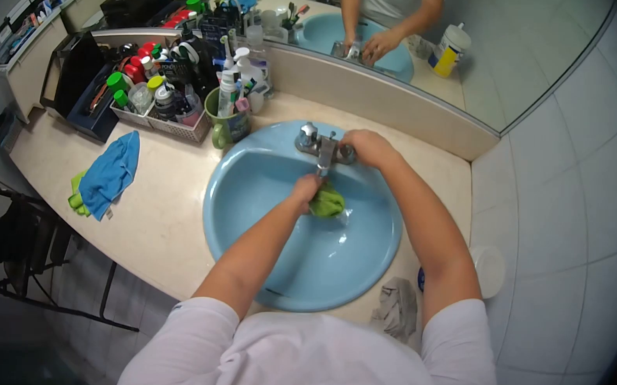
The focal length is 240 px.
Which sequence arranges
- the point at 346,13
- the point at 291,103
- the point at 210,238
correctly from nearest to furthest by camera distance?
the point at 210,238, the point at 291,103, the point at 346,13

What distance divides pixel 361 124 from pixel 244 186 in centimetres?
35.8

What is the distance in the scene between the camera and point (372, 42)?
0.593 metres

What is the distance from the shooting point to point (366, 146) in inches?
16.81

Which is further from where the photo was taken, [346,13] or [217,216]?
[346,13]

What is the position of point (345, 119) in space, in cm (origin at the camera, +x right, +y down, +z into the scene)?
(10.4, -20.0, 63.6)

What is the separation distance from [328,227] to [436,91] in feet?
2.057

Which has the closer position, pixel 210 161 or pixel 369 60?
pixel 210 161

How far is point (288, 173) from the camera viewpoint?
591 millimetres

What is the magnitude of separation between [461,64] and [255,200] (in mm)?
990

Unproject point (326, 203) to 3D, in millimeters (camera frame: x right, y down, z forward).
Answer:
(42, 26, 549)

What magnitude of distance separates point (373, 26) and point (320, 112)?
0.585m

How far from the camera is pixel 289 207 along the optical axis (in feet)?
1.519

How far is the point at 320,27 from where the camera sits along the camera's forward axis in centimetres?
78.3

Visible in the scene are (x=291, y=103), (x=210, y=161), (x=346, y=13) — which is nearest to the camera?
(x=210, y=161)

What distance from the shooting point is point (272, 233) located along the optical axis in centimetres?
39.7

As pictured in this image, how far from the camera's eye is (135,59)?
0.479m

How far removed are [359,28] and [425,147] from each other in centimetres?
62.7

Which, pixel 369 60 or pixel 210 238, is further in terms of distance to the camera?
pixel 369 60

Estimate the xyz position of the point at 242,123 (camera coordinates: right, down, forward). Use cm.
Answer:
(-15.3, -15.9, 52.5)

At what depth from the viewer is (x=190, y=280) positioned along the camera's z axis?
0.457 metres

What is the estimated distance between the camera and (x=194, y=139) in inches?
21.45

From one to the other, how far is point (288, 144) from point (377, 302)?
1.408ft
